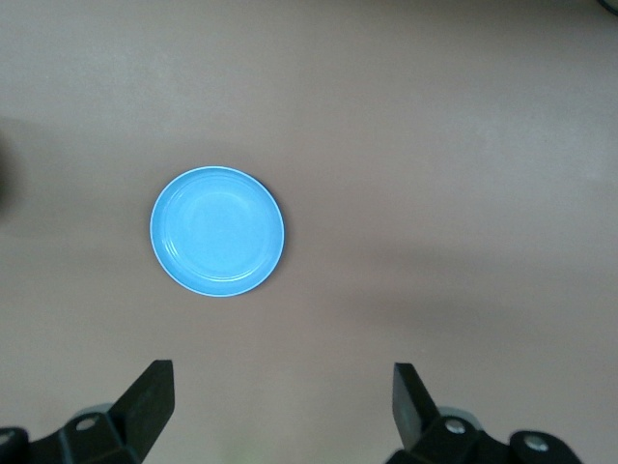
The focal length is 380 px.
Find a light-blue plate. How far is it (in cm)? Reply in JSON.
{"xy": [215, 219], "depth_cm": 56.2}
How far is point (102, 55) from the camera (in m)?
0.525
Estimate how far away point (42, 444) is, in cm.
10.5
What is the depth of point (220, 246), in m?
0.568
